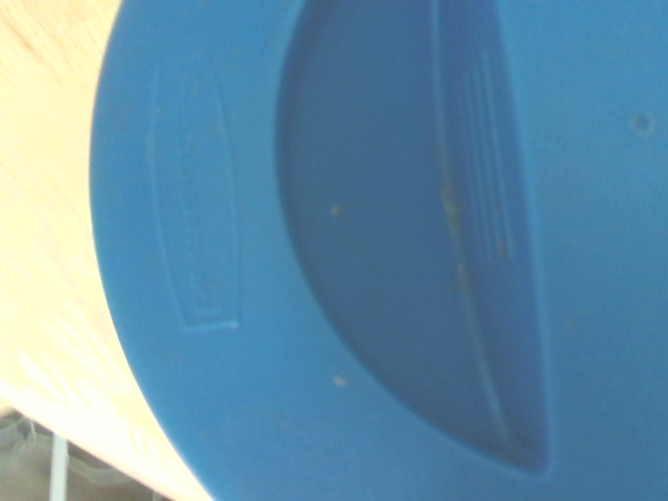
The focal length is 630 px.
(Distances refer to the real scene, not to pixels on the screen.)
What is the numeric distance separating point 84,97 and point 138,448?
0.336 metres

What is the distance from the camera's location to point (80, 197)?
0.355 meters

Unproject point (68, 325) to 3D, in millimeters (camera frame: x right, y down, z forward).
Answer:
(-175, 53, 419)

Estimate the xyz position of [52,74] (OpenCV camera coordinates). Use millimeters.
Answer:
(-134, -81, 303)

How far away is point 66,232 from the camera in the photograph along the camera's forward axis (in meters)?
0.368

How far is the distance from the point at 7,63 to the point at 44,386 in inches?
9.79

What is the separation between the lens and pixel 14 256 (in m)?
0.371

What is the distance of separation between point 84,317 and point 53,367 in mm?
51

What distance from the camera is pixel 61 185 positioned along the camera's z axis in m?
0.346

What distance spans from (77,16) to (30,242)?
0.144 m

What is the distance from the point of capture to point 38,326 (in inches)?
16.22

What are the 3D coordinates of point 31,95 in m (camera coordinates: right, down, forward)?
(-0.146, -0.072, 0.308)

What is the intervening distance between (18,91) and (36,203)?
0.223 ft

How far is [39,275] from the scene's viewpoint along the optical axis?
1.264 feet

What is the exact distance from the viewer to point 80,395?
1.532 feet

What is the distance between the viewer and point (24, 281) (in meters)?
0.385

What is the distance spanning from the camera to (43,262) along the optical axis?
0.379m

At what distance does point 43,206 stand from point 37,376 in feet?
0.499
